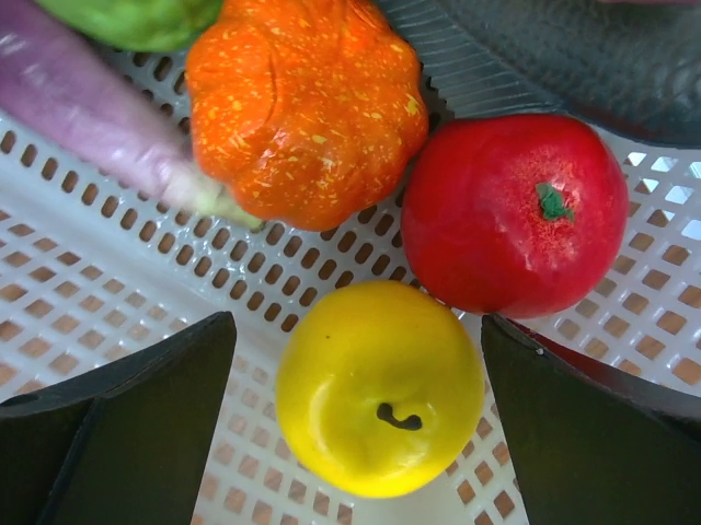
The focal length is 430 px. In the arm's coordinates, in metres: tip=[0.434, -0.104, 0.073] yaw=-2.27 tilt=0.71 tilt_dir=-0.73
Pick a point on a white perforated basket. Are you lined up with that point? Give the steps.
White perforated basket: pixel (99, 284)
Where the gripper would land if lowered straight down: (355, 321)
Gap right in the picture ≈ -0.102 m
Gap up in the picture ≈ 0.007 m
Picture right, in the arm's axes = (cos(yaw), sin(yaw)) = (cos(-2.27), sin(-2.27)) = (-0.644, -0.765)
Picture up, in the arm's axes = (-sin(yaw), cos(yaw)) = (0.765, -0.644)
Move = gap right × picture right + gap up × picture up = -0.102 × (-0.644, -0.765) + 0.007 × (0.765, -0.644) = (0.071, 0.074) m
New position = tip + move = (0.434, -0.104) + (0.071, 0.074) = (0.505, -0.030) m
Distance to move = √(0.071² + 0.074²) = 0.103 m
Lined up (within 0.02 m)? 0.103 ≥ 0.02, so no
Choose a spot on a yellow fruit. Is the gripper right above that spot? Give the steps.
Yellow fruit: pixel (378, 388)
Where the gripper would land if lowered straight down: (355, 321)
Gap right in the picture ≈ 0.006 m
Gap up in the picture ≈ -0.015 m
Picture right, in the arm's axes = (cos(yaw), sin(yaw)) = (cos(-2.27), sin(-2.27)) = (-0.644, -0.765)
Picture up, in the arm's axes = (-sin(yaw), cos(yaw)) = (0.765, -0.644)
Move = gap right × picture right + gap up × picture up = 0.006 × (-0.644, -0.765) + (-0.015) × (0.765, -0.644) = (-0.015, 0.005) m
New position = tip + move = (0.434, -0.104) + (-0.015, 0.005) = (0.419, -0.099) m
Distance to move = √((-0.015)² + 0.005²) = 0.016 m
Lined up (within 0.02 m)? 0.016 < 0.02, so yes
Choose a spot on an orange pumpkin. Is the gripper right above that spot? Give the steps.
Orange pumpkin: pixel (305, 104)
Where the gripper would land if lowered straight down: (355, 321)
Gap right in the picture ≈ -0.015 m
Gap up in the picture ≈ 0.067 m
Picture right, in the arm's axes = (cos(yaw), sin(yaw)) = (cos(-2.27), sin(-2.27)) = (-0.644, -0.765)
Picture up, in the arm's axes = (-sin(yaw), cos(yaw)) = (0.765, -0.644)
Move = gap right × picture right + gap up × picture up = -0.015 × (-0.644, -0.765) + 0.067 × (0.765, -0.644) = (0.061, -0.032) m
New position = tip + move = (0.434, -0.104) + (0.061, -0.032) = (0.495, -0.136) m
Distance to move = √(0.061² + (-0.032)²) = 0.069 m
Lined up (within 0.02 m)? 0.069 ≥ 0.02, so no
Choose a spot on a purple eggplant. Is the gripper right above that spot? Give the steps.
Purple eggplant: pixel (82, 104)
Where the gripper would land if lowered straight down: (355, 321)
Gap right in the picture ≈ -0.097 m
Gap up in the picture ≈ 0.075 m
Picture right, in the arm's axes = (cos(yaw), sin(yaw)) = (cos(-2.27), sin(-2.27)) = (-0.644, -0.765)
Picture up, in the arm's axes = (-sin(yaw), cos(yaw)) = (0.765, -0.644)
Move = gap right × picture right + gap up × picture up = -0.097 × (-0.644, -0.765) + 0.075 × (0.765, -0.644) = (0.120, 0.026) m
New position = tip + move = (0.434, -0.104) + (0.120, 0.026) = (0.554, -0.078) m
Distance to move = √(0.120² + 0.026²) = 0.123 m
Lined up (within 0.02 m)? 0.123 ≥ 0.02, so no
